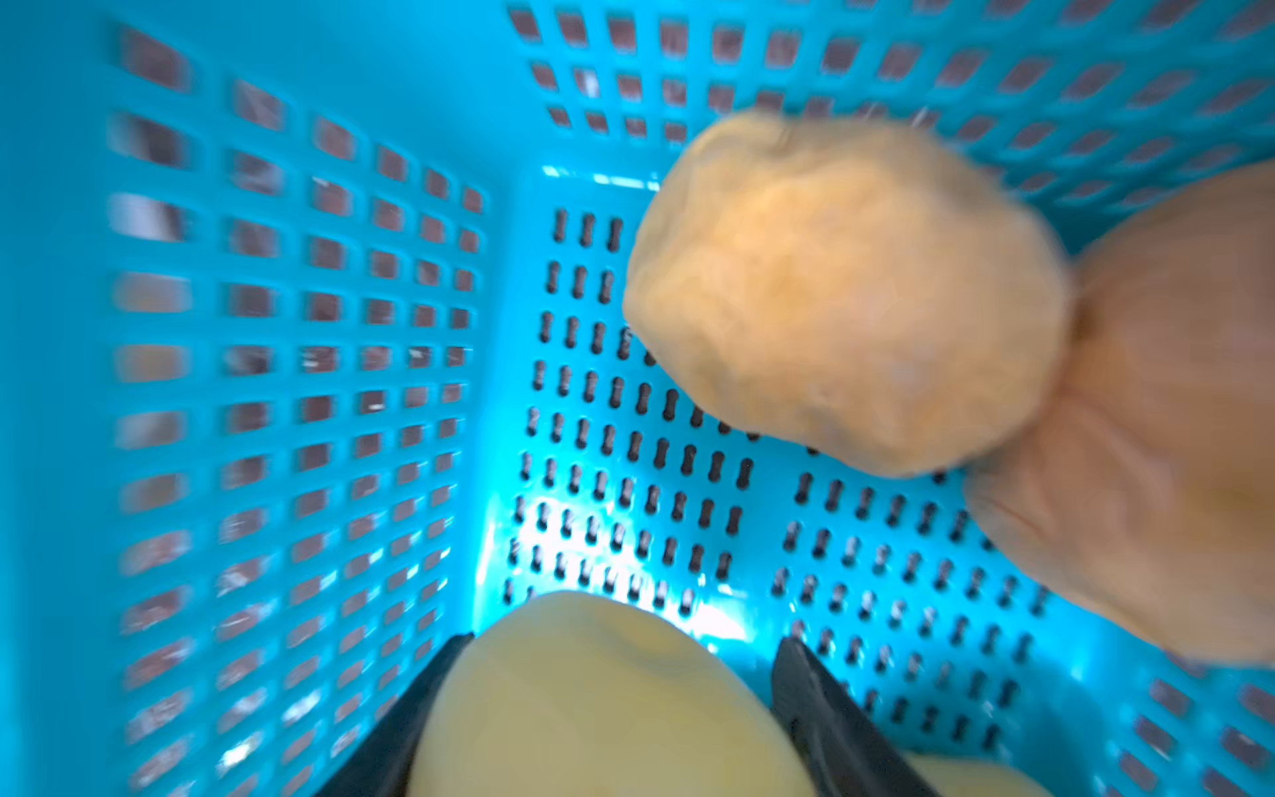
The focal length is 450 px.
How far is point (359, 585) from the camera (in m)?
0.125
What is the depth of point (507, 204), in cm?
13.9
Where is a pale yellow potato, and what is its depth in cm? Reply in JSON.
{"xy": [847, 297], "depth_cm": 7.8}
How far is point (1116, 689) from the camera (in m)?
0.125
